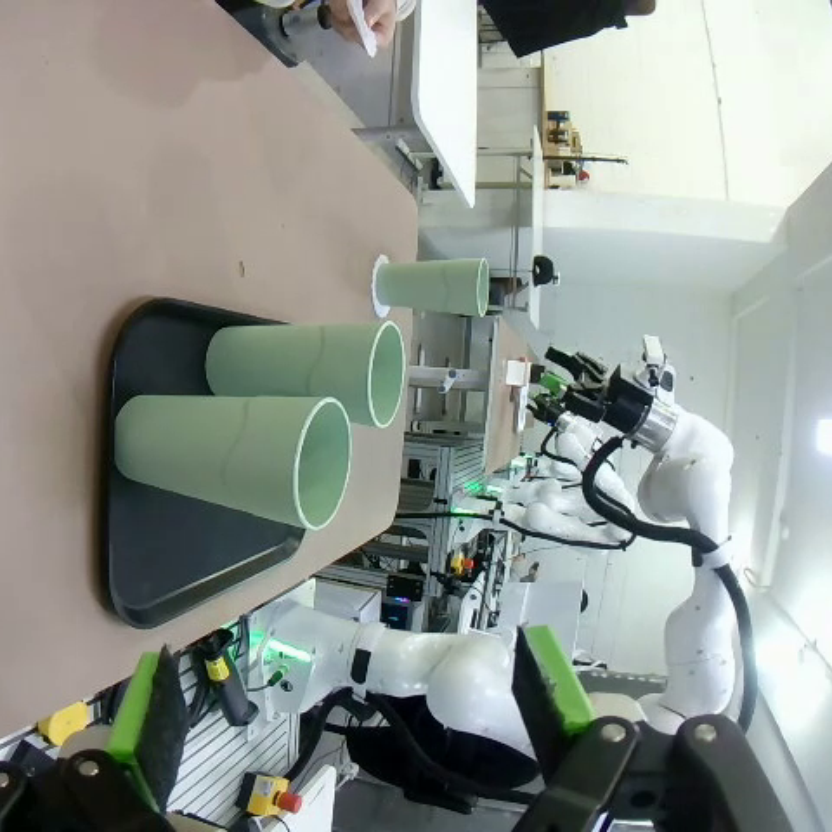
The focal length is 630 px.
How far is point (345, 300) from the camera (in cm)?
81.9
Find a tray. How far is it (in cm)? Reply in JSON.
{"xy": [174, 550], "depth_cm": 52.2}
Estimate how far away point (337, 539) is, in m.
0.874
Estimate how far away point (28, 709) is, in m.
0.366
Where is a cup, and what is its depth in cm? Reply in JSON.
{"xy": [259, 455], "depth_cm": 37.5}
